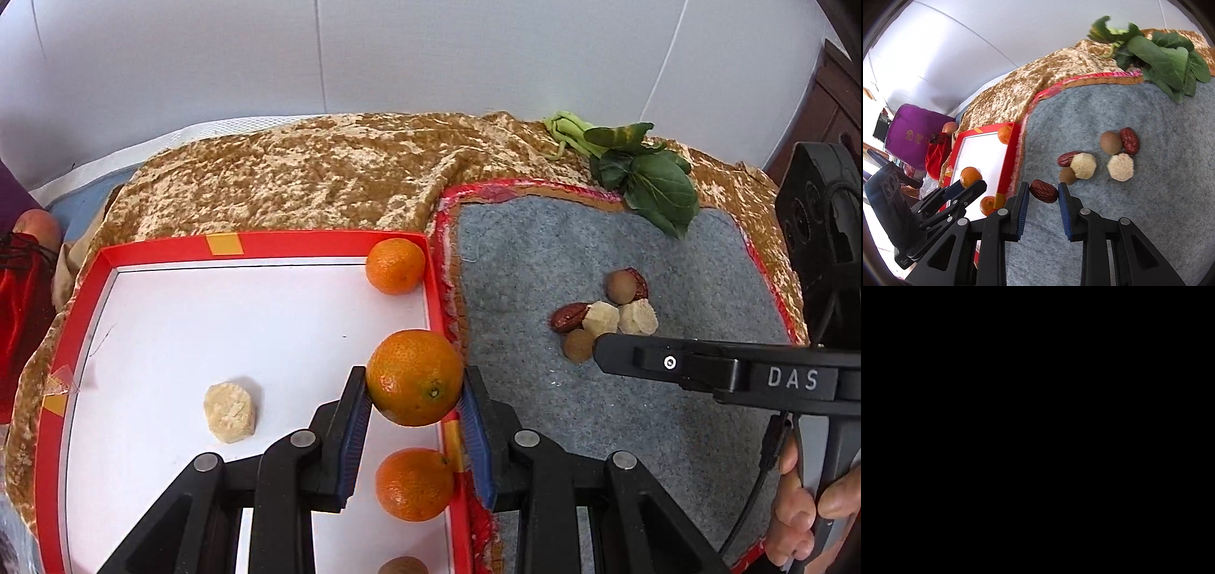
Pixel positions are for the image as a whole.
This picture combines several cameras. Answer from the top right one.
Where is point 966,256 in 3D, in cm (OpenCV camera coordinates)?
(-3.9, 5.4, 4.5)

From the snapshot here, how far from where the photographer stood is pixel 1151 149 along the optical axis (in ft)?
0.356

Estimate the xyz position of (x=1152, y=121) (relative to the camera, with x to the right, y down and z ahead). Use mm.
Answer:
(120, -32, 109)

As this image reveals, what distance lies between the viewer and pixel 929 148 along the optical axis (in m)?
0.353

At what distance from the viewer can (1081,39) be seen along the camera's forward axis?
20.5cm

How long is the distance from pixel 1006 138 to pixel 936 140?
0.347 meters

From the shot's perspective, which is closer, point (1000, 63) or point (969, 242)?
point (969, 242)

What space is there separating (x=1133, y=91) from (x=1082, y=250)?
7.61 inches

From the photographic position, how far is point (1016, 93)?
274 millimetres

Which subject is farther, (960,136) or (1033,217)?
(960,136)

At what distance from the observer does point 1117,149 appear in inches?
4.81

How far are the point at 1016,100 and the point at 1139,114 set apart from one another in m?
0.225

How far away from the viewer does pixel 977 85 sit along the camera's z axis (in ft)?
1.389

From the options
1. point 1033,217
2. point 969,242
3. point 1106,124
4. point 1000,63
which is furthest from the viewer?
point 1000,63

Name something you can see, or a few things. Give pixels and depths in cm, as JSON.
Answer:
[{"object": "pale chunk", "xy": [1083, 165], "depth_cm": 13.5}, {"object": "larger longan", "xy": [1111, 142], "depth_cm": 12.4}, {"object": "grey felt mat", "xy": [1149, 198], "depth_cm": 9.8}, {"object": "paler crumbly chunk", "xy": [1121, 167], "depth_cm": 11.6}, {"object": "gold cloth", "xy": [1017, 93], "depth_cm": 27.1}, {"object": "red pouch", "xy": [937, 154], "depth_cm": 35.4}]

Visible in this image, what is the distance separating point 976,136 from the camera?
33.0cm

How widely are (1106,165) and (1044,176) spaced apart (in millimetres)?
83

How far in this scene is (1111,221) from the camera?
6.9 centimetres
